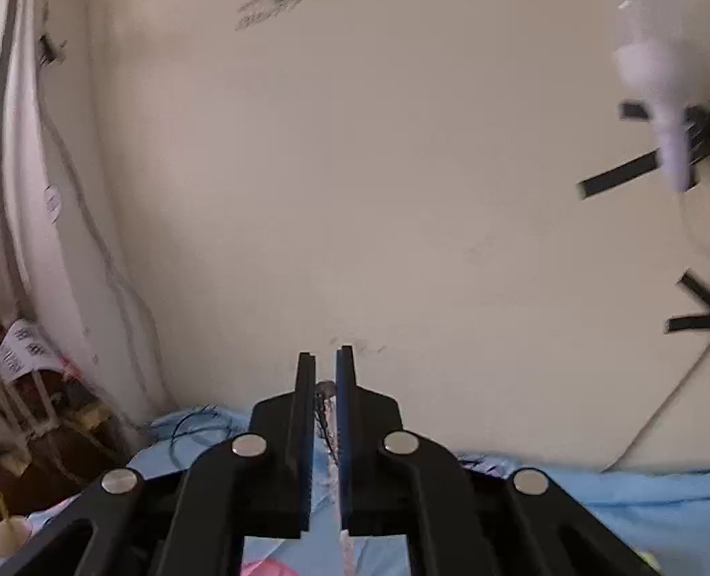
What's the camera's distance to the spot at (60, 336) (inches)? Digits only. 33.7
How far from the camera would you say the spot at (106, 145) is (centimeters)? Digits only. 75.6
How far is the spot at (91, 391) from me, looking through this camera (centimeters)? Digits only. 81.5
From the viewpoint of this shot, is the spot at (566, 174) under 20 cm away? no
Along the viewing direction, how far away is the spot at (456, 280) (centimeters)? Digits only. 49.2
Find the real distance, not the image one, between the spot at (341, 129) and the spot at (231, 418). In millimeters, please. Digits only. 598
